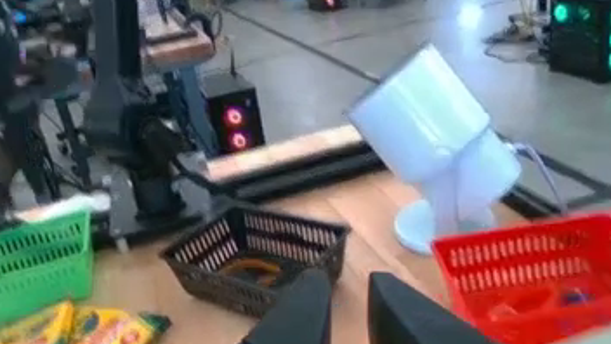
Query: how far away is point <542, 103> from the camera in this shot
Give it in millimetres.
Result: 3189 millimetres
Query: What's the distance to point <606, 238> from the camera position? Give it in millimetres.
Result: 459 millimetres
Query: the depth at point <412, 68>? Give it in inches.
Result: 19.6 inches
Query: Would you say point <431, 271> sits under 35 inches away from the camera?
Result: yes
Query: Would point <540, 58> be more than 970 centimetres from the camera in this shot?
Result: no
